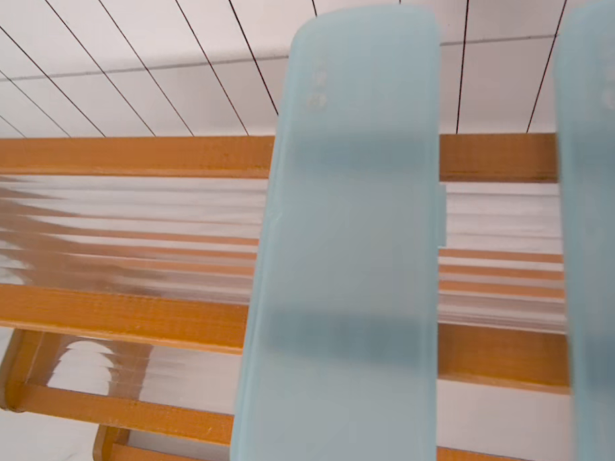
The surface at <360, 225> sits 18.0 centimetres from the camera.
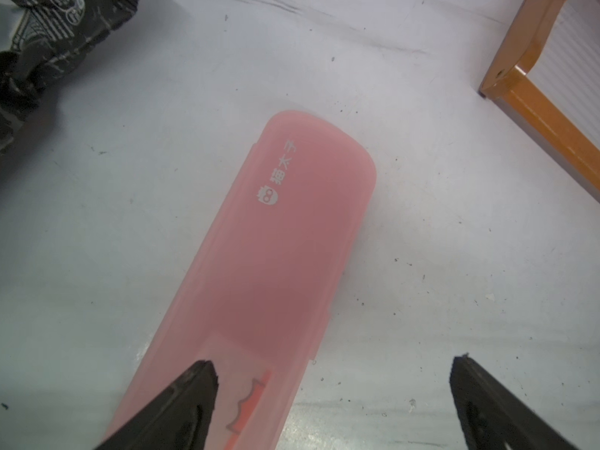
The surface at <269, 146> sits 15.8 centimetres from the camera.
